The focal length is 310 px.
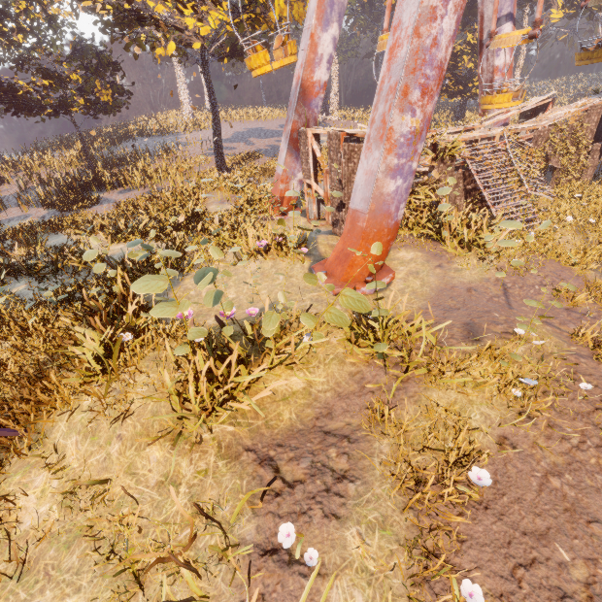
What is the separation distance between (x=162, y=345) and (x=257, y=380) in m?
2.54

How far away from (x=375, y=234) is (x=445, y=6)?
543 cm

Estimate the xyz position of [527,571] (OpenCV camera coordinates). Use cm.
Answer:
(266, 317, 364)

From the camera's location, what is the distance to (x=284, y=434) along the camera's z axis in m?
5.63

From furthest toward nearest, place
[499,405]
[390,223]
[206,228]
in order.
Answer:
[206,228] > [390,223] > [499,405]

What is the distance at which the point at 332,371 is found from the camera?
6741mm

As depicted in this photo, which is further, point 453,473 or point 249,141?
point 249,141

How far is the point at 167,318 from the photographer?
917cm

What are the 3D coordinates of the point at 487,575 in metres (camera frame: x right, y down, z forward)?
(2.17, 3.18, 3.61)

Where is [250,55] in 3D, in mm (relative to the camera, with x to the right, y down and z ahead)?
(-1579, -7624, 9603)

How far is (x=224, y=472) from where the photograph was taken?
4965 millimetres

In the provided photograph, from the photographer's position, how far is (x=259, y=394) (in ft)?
18.1

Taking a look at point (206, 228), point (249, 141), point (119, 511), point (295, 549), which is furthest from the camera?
point (249, 141)

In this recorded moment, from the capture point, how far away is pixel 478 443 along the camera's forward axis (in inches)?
192

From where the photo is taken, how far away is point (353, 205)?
951 centimetres

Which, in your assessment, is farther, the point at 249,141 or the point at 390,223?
the point at 249,141

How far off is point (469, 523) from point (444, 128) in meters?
16.3

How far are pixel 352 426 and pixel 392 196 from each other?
246 inches

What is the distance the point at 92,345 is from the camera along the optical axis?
248 inches

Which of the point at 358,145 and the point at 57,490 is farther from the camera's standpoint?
the point at 358,145

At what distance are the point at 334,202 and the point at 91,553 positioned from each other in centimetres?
1127

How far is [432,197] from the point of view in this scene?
494 inches

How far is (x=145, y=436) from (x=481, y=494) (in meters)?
5.28
